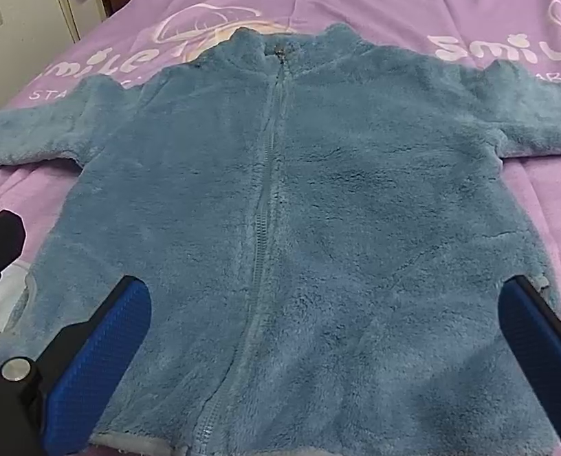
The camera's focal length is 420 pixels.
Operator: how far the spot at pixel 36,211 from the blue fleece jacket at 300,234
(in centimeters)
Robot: Around 25.3 centimetres.
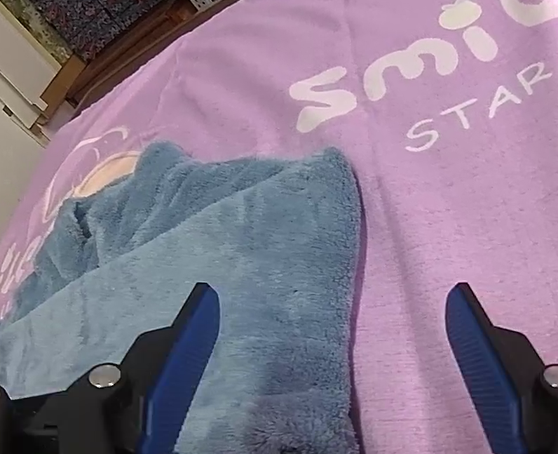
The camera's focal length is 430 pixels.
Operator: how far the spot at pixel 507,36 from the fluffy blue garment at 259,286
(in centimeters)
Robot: Around 20.0 centimetres.
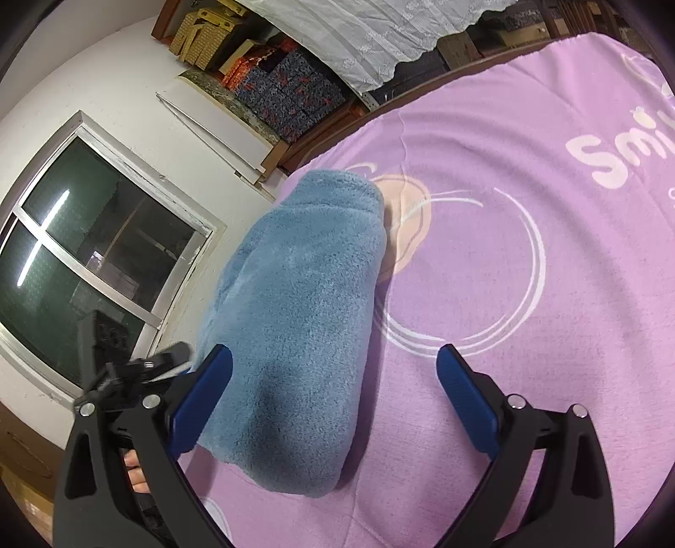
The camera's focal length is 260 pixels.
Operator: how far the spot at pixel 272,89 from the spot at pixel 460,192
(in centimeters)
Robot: Around 142.5 centimetres.
